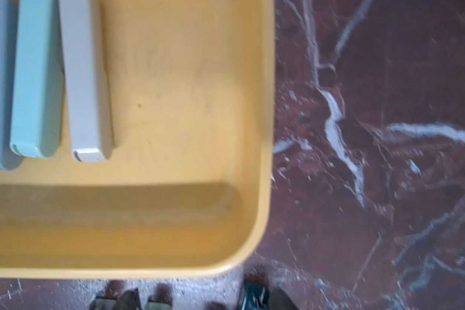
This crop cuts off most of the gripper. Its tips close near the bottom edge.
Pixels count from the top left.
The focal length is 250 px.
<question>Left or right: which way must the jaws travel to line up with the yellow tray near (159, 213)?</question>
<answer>left</answer>
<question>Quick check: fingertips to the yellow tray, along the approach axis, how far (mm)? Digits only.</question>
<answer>139</answer>
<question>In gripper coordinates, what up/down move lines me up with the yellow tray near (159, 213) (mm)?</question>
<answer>69 down</answer>
